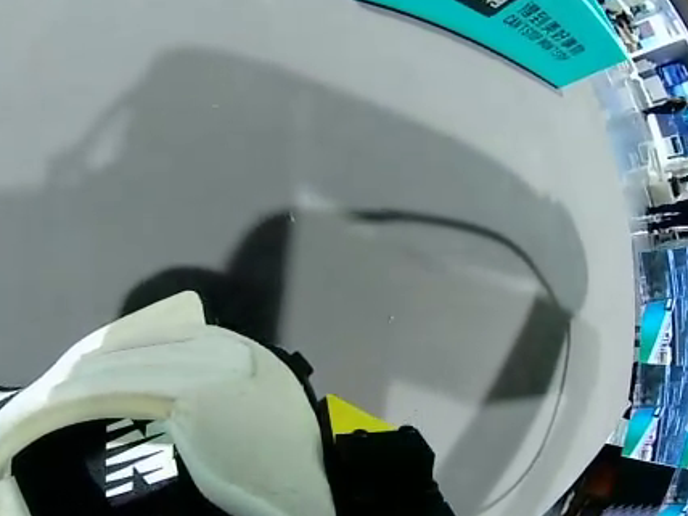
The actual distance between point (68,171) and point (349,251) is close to 6.7 inches.
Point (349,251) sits 8.1 inches from the camera.
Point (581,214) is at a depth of 14.8 inches.
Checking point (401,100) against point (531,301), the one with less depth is point (401,100).
